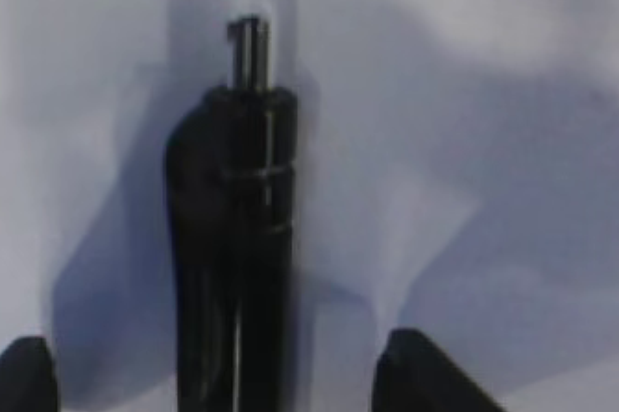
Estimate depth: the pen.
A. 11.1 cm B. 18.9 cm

A. 11.1 cm

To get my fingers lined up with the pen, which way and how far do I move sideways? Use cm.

right 0.4 cm

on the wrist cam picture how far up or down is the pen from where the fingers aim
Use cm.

up 1.1 cm

